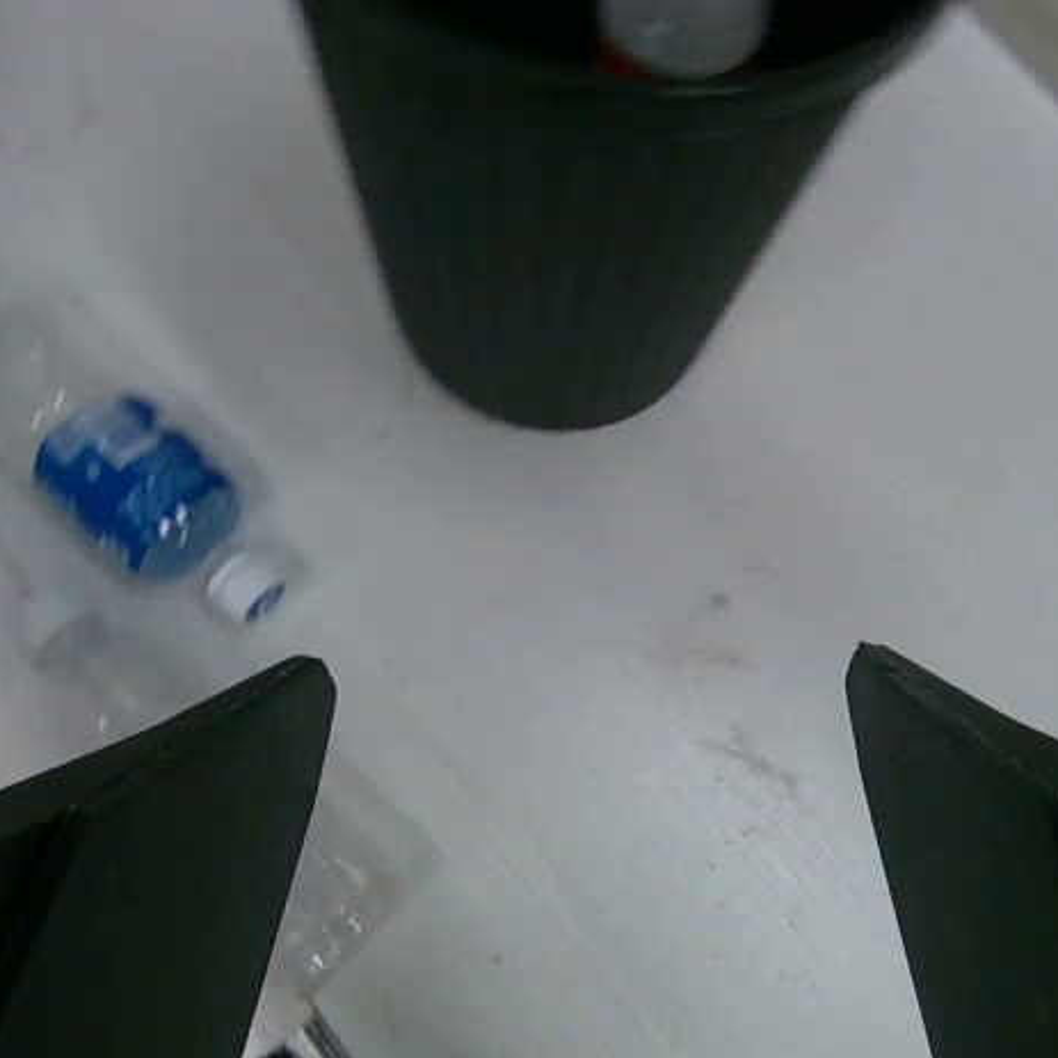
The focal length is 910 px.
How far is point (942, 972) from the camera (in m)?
0.11
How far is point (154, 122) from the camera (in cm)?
51.2
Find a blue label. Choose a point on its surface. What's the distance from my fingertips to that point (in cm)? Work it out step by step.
Where the fingertips would meet: pixel (587, 672), depth ≈ 14.9 cm
Blue label: pixel (129, 478), depth ≈ 39.4 cm
Ahead = object depth - fingertip depth = 39.4 - 14.9 = 24.5 cm
Right of the fingertips ≈ -21.0 cm
Down from the fingertips ≈ -5.3 cm
Distance = sqrt(ahead^2 + right^2 + down^2) = sqrt(24.5^2 + (-21.0)^2 + (-5.3)^2) = 32.7 cm
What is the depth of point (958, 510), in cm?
51.7
